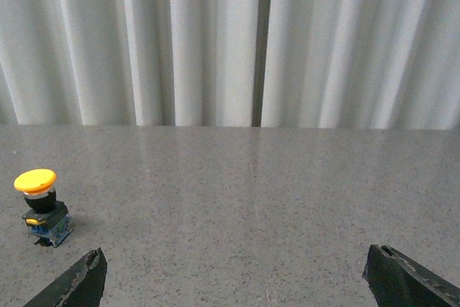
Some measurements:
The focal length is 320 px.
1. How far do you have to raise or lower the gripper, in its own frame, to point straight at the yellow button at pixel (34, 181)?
0.083 meters down
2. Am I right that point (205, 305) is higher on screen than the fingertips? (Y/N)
N
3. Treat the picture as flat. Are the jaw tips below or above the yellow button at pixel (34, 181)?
below
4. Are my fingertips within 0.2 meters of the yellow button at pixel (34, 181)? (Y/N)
N
